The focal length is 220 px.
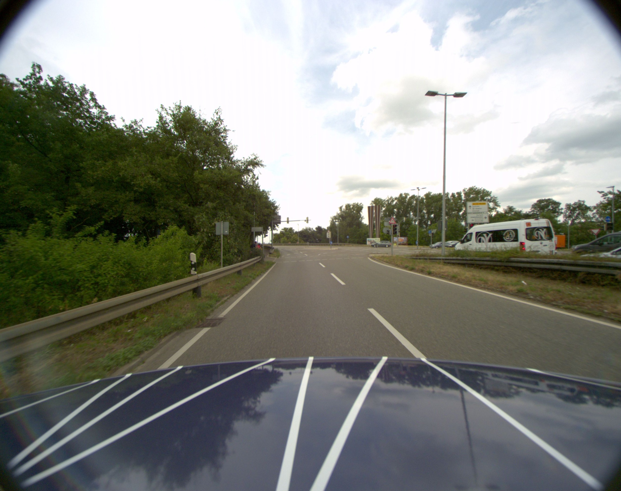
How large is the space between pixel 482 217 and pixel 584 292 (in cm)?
2301

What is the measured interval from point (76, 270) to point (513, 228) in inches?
735

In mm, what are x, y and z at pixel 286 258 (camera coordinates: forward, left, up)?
(24060, 2735, -1198)

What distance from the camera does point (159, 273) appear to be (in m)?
6.83

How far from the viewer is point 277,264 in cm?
1825

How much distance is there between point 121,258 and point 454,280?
10.3m

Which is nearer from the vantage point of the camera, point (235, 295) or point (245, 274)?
point (235, 295)

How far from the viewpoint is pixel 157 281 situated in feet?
22.3

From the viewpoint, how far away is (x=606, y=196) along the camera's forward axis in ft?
111

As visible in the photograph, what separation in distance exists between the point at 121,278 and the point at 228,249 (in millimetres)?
5480

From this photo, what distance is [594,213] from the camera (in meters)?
75.3

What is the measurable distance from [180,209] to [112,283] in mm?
9723

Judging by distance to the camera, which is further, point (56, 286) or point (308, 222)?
point (308, 222)

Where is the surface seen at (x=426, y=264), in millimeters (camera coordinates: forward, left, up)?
(13892, -7299, -1036)

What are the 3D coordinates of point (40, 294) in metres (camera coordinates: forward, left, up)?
(4.24, 5.27, -0.90)

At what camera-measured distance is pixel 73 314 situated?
15.1 feet

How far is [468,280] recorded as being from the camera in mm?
8102

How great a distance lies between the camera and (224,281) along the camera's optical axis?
8.80 m

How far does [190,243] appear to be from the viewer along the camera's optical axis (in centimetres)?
960

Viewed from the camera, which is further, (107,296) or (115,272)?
(107,296)

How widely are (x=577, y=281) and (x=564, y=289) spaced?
389mm

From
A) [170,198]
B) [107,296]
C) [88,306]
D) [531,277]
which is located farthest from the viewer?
[170,198]

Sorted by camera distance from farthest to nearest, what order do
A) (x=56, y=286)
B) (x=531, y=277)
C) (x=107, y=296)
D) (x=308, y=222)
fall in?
(x=308, y=222), (x=531, y=277), (x=107, y=296), (x=56, y=286)
